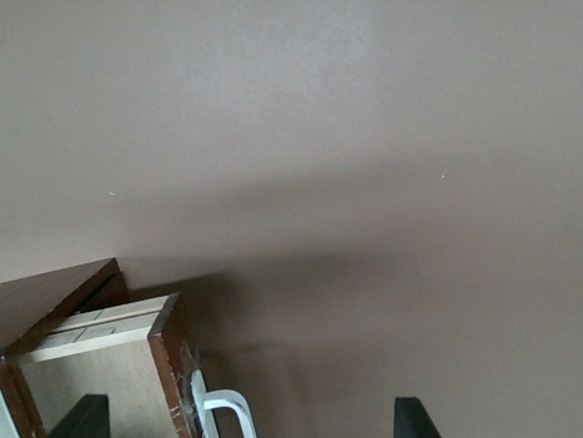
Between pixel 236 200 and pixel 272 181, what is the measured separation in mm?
41

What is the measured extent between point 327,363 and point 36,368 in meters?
0.301

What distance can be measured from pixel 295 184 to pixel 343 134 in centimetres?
6.9

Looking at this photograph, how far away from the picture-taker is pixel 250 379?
53.5 centimetres

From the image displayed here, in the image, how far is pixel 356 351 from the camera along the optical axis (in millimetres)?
529

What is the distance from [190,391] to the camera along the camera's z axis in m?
0.353

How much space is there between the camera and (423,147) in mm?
481

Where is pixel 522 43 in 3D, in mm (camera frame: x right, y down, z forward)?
(218, -166, 460)

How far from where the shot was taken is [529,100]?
472 millimetres

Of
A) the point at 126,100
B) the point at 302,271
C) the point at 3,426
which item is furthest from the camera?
the point at 302,271

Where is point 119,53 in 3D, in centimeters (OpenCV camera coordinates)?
(-16.3, -15.7, 45.7)

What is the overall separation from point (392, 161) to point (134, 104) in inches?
10.20

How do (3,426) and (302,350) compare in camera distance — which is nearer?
(3,426)

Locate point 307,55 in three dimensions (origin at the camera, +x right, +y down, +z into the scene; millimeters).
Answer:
(15, -155, 460)

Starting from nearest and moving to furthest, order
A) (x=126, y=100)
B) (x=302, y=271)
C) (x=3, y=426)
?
1. (x=3, y=426)
2. (x=126, y=100)
3. (x=302, y=271)

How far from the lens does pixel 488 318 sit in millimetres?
522

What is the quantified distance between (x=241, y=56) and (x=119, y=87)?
0.122 meters

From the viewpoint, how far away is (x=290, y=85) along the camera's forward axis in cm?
46.6

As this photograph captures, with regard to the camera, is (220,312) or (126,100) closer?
(126,100)

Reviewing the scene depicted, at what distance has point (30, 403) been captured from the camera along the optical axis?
316 mm

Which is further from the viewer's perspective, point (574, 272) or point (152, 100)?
point (574, 272)

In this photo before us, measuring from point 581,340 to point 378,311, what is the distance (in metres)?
0.226

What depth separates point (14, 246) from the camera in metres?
0.499
